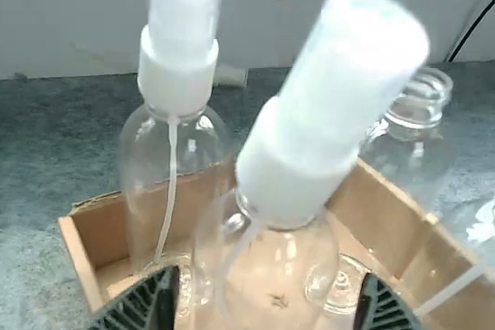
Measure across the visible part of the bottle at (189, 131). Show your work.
Real span ≈ 3.7 cm
Endpoints: (122, 131), (228, 131)
Apparent span = 228 - 122 = 106 px
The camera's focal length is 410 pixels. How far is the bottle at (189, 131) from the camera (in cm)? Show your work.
Distance = focal length × real span / apparent span = 410 × 3.7 / 106 = 14.3 cm
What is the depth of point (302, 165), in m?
0.077
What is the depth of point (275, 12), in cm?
35.3
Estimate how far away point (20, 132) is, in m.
0.283
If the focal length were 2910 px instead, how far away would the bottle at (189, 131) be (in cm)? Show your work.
Distance = focal length × real span / apparent span = 2910 × 3.7 / 106 = 101.6 cm
